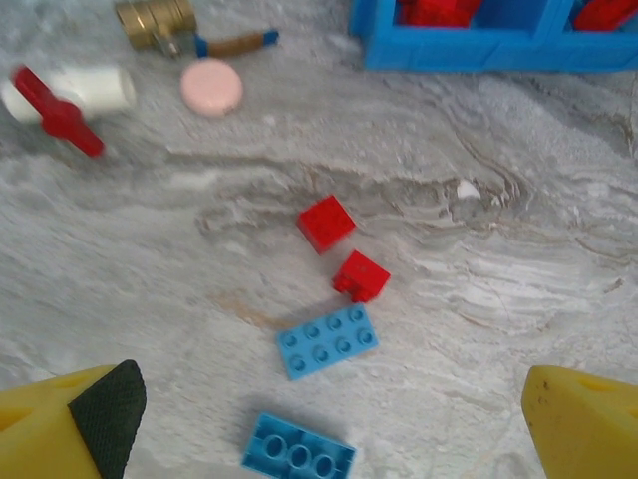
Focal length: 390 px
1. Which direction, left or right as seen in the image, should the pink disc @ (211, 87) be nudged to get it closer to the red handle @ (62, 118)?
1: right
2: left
2: left
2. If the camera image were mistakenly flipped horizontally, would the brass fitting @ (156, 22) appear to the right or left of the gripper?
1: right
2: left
1: right
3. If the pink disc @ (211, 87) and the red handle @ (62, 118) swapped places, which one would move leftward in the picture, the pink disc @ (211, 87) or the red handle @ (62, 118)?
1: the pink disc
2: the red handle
1: the pink disc
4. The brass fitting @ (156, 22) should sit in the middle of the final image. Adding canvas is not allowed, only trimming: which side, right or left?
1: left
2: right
2: right
